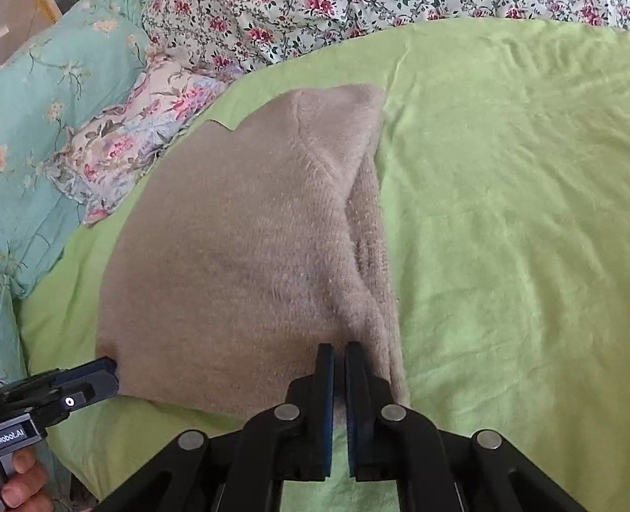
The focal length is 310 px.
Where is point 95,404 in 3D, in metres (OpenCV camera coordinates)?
(-0.193, 0.123, 0.193)

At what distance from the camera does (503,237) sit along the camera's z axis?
5.73 inches

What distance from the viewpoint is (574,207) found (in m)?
0.131

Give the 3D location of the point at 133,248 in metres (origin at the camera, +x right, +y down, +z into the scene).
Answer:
(-0.136, -0.007, 0.202)

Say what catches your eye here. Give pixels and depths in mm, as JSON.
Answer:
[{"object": "garment", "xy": [240, 265], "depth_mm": 148}]

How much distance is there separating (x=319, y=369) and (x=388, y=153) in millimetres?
188

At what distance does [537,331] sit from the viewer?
107 mm

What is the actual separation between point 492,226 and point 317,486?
16.0 cm

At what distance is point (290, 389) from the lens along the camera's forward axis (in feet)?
0.311

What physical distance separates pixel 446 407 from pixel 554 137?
21.7 cm

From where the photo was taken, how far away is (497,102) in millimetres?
233

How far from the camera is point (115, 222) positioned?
0.464 meters

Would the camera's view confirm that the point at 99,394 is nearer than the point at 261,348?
No

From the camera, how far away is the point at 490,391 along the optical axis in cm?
10.3

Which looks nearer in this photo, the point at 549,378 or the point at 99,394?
the point at 549,378

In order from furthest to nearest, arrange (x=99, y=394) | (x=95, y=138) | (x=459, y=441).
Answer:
(x=95, y=138) → (x=99, y=394) → (x=459, y=441)

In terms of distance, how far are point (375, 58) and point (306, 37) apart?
0.725ft

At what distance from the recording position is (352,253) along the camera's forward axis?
5.30 inches
